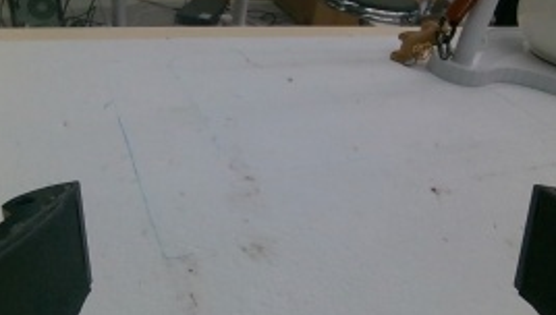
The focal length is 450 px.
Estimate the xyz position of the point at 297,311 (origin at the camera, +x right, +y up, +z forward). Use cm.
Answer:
(0.8, -6.5, 18.7)

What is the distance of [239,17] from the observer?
2111 millimetres

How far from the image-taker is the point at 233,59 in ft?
1.283

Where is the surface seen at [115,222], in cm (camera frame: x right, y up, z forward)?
(-7.8, -3.1, 21.1)

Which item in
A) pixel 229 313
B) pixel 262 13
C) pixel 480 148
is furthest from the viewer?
pixel 262 13

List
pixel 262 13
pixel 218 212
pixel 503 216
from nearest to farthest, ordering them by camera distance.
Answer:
1. pixel 218 212
2. pixel 503 216
3. pixel 262 13

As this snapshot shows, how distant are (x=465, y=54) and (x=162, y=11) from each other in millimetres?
2112

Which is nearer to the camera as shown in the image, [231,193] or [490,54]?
[231,193]

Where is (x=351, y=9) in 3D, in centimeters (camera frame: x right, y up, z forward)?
(21.1, 42.9, 132.9)

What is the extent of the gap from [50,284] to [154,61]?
313 mm

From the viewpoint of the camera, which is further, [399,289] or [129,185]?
[129,185]

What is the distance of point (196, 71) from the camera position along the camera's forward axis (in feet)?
1.176

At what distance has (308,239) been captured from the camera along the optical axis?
22.4 cm

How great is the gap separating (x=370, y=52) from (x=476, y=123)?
13.7 cm

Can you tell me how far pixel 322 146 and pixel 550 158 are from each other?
174 mm

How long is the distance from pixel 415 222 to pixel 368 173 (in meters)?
0.046

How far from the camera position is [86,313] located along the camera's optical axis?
0.554ft

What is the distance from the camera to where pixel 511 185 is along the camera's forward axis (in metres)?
0.297

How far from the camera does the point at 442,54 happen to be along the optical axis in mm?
430

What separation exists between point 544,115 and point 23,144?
0.406 meters

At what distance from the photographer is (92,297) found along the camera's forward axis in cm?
17.5

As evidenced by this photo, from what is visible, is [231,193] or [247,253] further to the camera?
[231,193]

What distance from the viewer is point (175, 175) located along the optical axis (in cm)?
24.8
